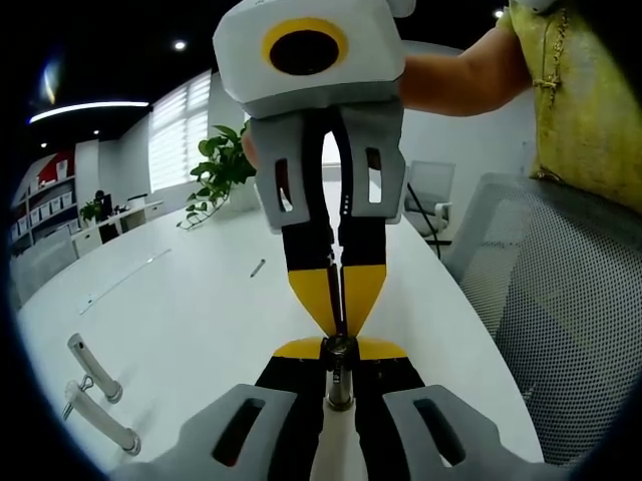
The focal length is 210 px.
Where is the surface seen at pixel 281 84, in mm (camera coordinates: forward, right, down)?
(65, -22, -64)

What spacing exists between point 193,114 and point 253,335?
3592 millimetres

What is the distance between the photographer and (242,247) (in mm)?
393

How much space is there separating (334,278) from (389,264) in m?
0.216

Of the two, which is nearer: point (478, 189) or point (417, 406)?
point (417, 406)

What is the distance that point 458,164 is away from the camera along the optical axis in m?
1.969

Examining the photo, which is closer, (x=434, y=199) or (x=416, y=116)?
(x=434, y=199)

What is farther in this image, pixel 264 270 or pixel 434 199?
pixel 434 199

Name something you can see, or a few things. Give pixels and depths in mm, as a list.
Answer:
- loose cotter pin (258,268): 308 mm
- short metal pin (339,380): 97 mm

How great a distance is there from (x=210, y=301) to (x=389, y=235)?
34.4cm

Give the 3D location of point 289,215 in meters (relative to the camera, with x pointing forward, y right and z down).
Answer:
(0.099, -0.022, -0.014)

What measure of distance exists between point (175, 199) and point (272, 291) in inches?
144.84

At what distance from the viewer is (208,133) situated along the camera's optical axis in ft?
7.475

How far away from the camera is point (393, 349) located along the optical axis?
3.35 inches

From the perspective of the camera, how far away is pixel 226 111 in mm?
2140

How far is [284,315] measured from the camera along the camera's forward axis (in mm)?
206

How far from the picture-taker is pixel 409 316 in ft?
0.642

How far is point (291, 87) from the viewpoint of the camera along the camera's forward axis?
67mm
